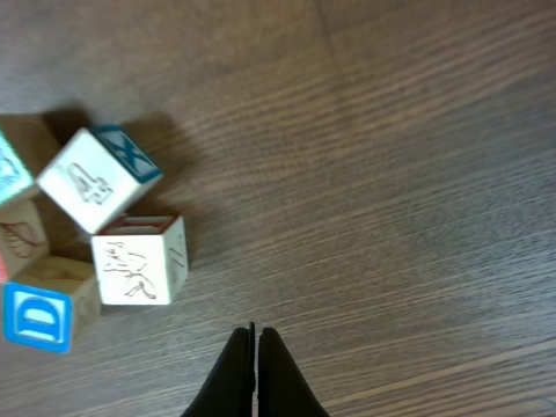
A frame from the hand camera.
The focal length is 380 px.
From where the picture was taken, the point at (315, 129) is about 16.1 cm away.
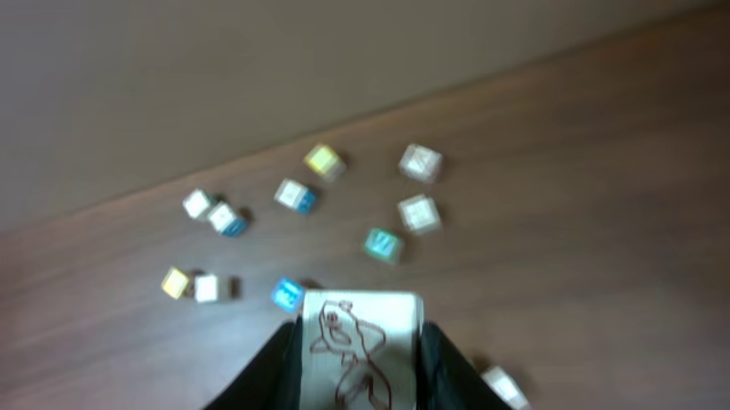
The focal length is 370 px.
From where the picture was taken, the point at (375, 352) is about 8.5 cm away.
